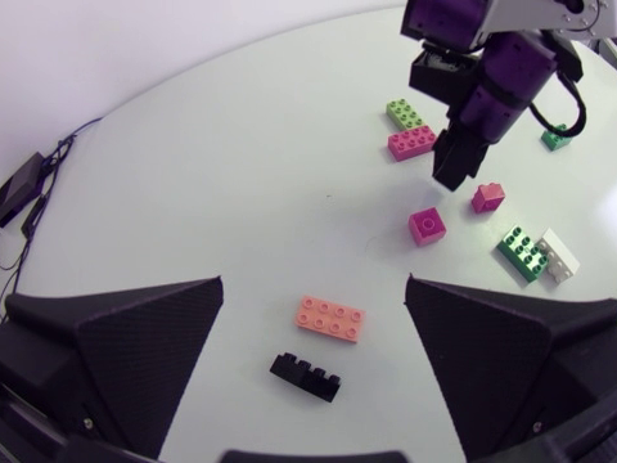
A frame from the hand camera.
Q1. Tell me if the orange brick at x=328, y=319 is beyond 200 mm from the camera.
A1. Yes

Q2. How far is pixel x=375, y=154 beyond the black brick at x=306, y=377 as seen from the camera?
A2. Around 132 mm

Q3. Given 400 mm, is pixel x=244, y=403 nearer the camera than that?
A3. Yes

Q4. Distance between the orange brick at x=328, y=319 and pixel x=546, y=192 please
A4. Around 340 mm

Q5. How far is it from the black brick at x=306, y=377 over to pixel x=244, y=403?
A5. Around 83 mm

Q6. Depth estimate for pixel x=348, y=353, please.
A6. Around 271 mm

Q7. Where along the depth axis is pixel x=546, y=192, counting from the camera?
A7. Around 303 mm

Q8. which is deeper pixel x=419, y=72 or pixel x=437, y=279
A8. Pixel x=437, y=279

